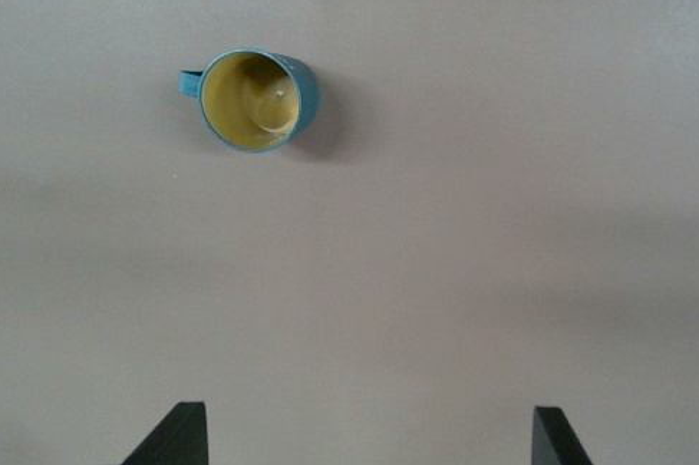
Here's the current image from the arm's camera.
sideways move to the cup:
Left by 13.3 centimeters.
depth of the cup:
52.8 centimeters.
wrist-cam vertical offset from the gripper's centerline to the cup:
Up by 13.1 centimeters.
